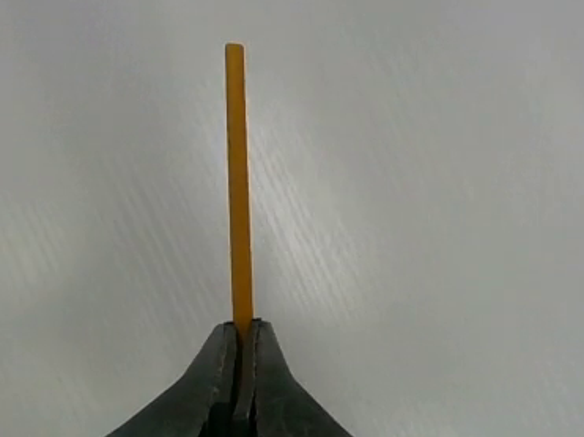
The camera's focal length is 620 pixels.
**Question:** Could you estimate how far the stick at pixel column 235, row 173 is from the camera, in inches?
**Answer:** 10.3 inches

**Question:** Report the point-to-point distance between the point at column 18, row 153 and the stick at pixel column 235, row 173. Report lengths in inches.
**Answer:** 3.8 inches

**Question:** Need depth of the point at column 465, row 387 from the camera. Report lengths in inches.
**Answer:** 9.6 inches

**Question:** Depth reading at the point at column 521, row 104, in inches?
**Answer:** 10.4 inches

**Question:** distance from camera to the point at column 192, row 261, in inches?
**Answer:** 10.1 inches

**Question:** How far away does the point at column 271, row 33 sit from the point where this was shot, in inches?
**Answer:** 10.8 inches

